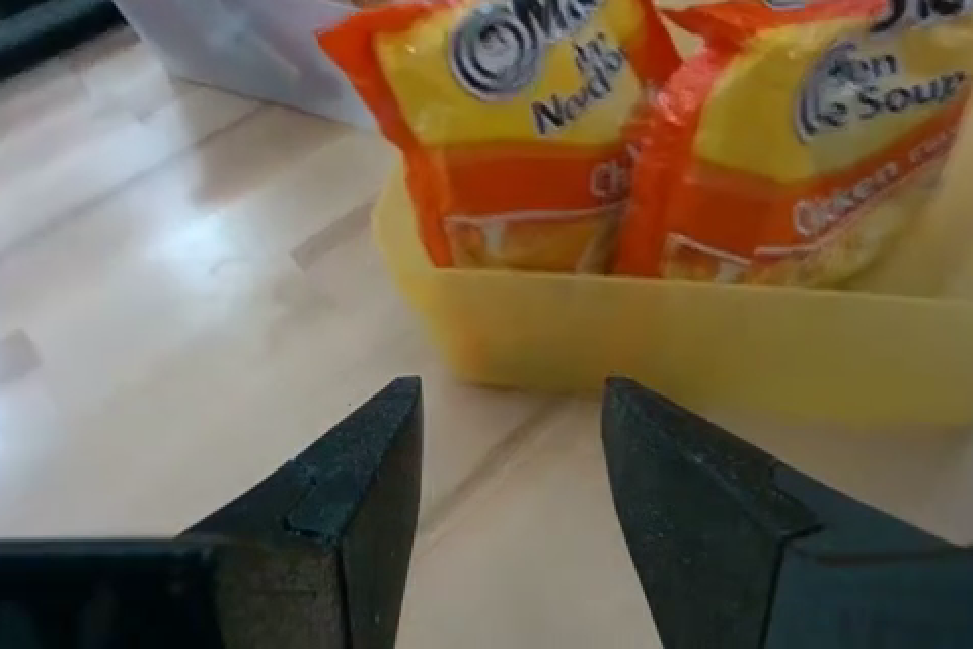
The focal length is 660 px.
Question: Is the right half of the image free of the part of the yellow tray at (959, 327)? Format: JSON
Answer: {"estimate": "no"}

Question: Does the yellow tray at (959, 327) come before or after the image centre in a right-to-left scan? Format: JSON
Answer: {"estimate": "before"}

